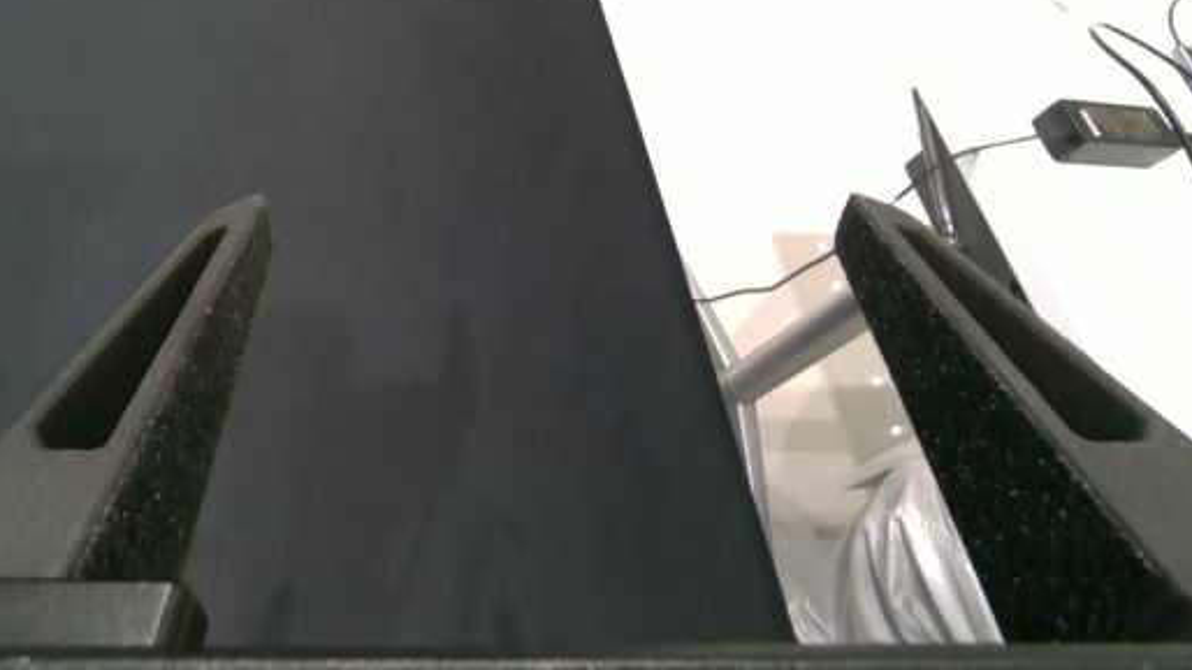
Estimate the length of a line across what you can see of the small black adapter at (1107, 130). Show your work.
Real size ≈ 5.4 cm
Edges: (1104, 165), (1110, 105)
Size in the image = sqrt((1110 - 1104)^2 + (165 - 105)^2) = 60 px
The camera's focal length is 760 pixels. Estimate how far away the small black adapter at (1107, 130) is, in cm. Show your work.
Depth = focal length * real size / size in the image = 760 * 5.4 / 60 = 68.4 cm
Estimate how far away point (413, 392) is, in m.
0.39
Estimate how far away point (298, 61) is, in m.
0.48
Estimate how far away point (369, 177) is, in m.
0.45
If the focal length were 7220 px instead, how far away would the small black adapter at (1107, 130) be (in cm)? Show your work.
Depth = focal length * real size / size in the image = 7220 * 5.4 / 60 = 649.8 cm
